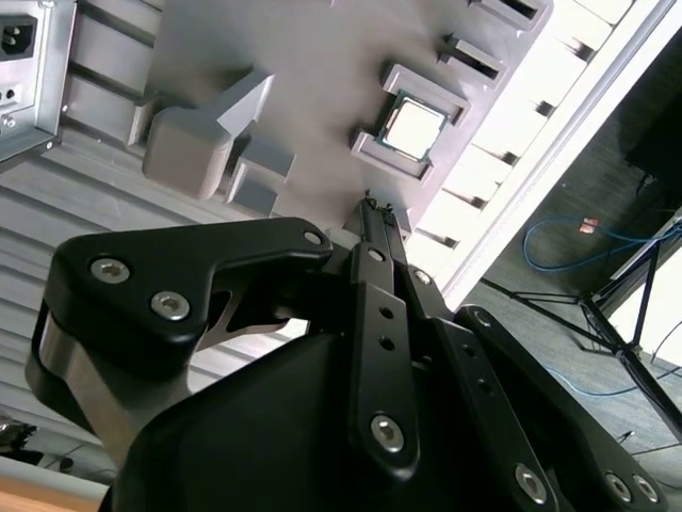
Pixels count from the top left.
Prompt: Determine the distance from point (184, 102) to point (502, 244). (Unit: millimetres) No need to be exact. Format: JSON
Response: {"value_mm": 265}

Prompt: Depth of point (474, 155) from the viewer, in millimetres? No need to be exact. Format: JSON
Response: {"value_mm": 309}

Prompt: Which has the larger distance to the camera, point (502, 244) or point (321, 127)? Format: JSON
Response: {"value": "point (502, 244)"}

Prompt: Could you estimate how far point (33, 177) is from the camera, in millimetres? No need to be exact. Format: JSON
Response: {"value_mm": 326}

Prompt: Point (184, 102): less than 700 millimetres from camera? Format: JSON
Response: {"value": true}

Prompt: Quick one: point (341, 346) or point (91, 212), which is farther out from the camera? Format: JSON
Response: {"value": "point (91, 212)"}

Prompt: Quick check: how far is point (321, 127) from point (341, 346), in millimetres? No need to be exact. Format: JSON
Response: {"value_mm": 233}

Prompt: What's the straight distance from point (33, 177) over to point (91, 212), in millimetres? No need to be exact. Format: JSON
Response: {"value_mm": 47}

